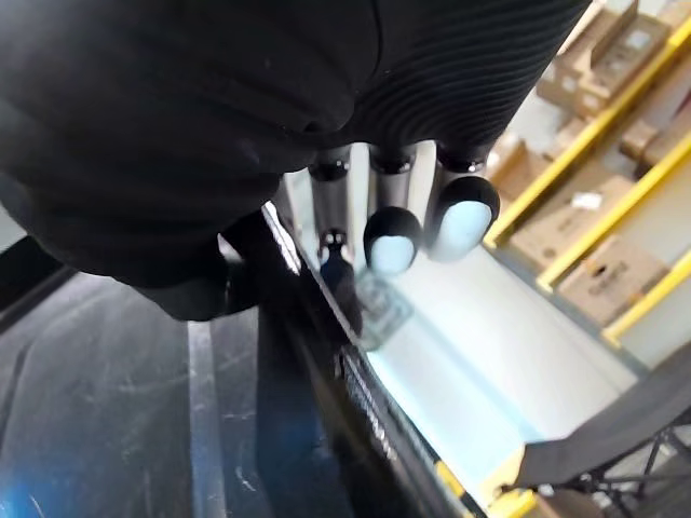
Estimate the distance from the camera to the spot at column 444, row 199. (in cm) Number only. 10.9
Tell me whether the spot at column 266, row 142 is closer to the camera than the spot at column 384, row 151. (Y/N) Y
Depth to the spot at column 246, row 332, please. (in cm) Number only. 10.4
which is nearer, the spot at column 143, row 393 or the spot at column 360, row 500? spot at column 360, row 500
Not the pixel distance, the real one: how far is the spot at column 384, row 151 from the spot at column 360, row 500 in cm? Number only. 9.5
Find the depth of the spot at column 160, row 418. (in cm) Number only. 10.5
